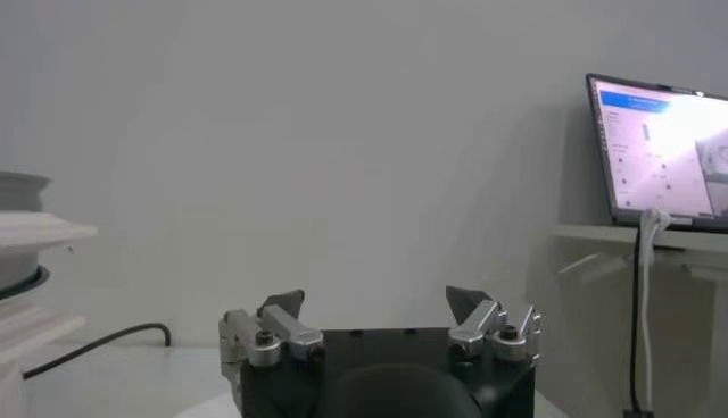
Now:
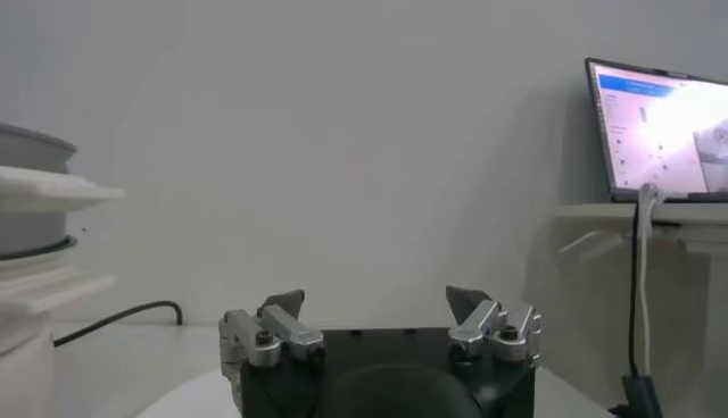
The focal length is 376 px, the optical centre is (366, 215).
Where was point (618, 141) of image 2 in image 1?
[619, 160]
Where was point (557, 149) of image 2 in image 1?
[558, 166]
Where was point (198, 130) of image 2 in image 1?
[189, 147]
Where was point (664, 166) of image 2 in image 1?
[668, 186]
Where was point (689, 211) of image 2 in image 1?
[692, 241]
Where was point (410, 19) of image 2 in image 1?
[406, 35]
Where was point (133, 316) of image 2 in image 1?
[122, 337]
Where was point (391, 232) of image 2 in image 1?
[386, 251]
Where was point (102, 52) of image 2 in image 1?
[93, 69]
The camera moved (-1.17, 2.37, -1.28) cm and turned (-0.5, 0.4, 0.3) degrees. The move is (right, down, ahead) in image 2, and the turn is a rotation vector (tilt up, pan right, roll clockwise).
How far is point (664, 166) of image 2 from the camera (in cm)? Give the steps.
Match in image 1: (668, 186)
Lens distortion: small
Without the rotation = (668, 186) rotated by (0.5, -0.4, -0.3) degrees = (664, 181)
Disparity in y = 181 − 166 = 15 px
Pixels from centre = 181 − 215 = -34 px
Depth = (focal length × move down − pixels from centre × move ahead) ÷ disparity = (376 × 2.37 − (-34) × (-1.28)) ÷ 15 = (891.12 − 43.52) ÷ 15 = 847.6 ÷ 15 = 56.5 cm
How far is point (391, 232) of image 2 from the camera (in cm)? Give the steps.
Match in image 1: (386, 251)
Lens distortion: small
Without the rotation = (386, 251) rotated by (0.5, -0.4, -0.3) degrees = (384, 248)
Disparity in y = 248 − 232 = 16 px
Pixels from centre = 248 − 215 = 33 px
Depth = (focal length × move down − pixels from centre × move ahead) ÷ disparity = (376 × 2.37 − 33 × (-1.28)) ÷ 16 = (891.12 − (-42.24)) ÷ 16 = 933.36 ÷ 16 = 58.3 cm
